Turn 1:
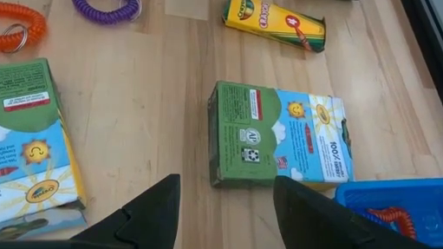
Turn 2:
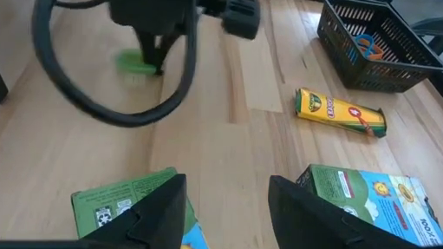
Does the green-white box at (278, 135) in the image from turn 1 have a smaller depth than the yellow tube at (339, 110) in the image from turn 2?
Yes
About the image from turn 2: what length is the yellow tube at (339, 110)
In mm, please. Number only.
102
